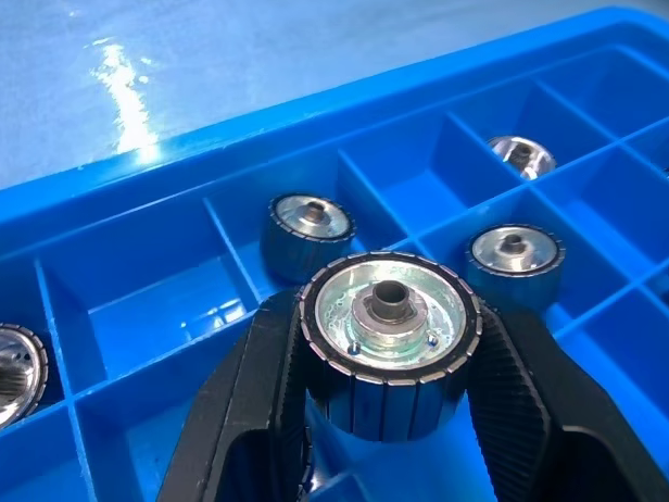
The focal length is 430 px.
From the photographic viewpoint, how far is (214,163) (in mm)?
133

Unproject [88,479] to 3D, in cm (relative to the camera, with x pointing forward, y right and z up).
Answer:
(9.6, -5.6, -5.2)

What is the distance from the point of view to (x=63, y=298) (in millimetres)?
129

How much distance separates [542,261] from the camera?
0.152m

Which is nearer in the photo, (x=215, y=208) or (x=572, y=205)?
(x=215, y=208)

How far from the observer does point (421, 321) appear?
0.262 ft

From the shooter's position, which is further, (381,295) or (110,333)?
(110,333)

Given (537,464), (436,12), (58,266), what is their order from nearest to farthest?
(537,464), (58,266), (436,12)

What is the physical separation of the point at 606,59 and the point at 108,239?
230 mm

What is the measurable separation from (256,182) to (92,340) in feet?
0.250

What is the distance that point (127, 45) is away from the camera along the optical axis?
26.0 centimetres

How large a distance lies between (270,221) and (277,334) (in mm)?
80

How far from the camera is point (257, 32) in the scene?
10.97 inches

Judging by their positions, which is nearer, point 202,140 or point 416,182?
point 202,140

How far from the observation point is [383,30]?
293 millimetres

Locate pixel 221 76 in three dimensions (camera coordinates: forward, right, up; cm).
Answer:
(25.0, -6.7, 10.2)

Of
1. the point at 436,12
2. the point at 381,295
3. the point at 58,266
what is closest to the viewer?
the point at 381,295

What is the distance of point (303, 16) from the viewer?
0.294 m

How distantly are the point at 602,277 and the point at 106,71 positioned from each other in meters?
0.269

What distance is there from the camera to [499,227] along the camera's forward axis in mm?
163

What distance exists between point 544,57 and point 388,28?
14.1cm

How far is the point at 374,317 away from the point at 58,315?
0.308ft

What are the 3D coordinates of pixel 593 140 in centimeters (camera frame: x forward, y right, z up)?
(18.9, 11.5, 4.9)
